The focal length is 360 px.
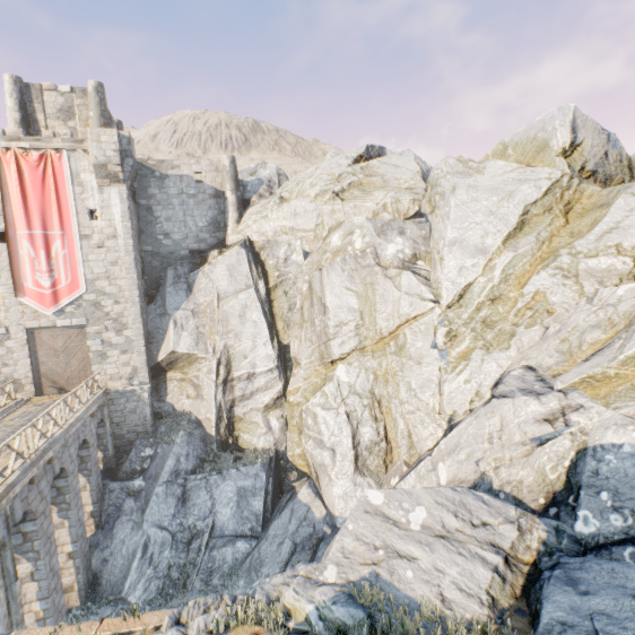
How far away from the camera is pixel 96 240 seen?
20.5 metres

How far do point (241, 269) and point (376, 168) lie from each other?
11.5 meters

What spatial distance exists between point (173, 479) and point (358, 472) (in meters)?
10.2

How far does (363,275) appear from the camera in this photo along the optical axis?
18328 mm

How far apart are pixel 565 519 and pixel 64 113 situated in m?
32.8

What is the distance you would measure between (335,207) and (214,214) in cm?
884

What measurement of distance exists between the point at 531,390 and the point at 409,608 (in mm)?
6924

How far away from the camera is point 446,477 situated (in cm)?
1062

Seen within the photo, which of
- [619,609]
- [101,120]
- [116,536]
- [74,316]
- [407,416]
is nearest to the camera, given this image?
[619,609]

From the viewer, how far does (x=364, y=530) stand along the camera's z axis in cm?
716

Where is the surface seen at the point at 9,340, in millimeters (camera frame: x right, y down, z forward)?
(-17111, 1283, 19626)

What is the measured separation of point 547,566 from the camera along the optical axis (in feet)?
20.9

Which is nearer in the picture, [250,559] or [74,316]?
[250,559]

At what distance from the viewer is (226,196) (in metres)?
25.0

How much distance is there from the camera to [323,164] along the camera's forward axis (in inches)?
1053

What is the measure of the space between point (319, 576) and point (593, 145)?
19.9 m

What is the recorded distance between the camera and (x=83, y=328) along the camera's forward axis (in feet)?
68.3

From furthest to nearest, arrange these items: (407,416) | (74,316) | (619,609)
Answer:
(74,316) → (407,416) → (619,609)

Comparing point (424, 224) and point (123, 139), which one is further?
point (123, 139)

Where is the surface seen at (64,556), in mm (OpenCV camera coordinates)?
(-11005, 10402, 15333)

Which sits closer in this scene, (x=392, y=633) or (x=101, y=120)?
(x=392, y=633)

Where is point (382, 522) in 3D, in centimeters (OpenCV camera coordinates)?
(130, 414, 729)

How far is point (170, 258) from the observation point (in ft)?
80.5
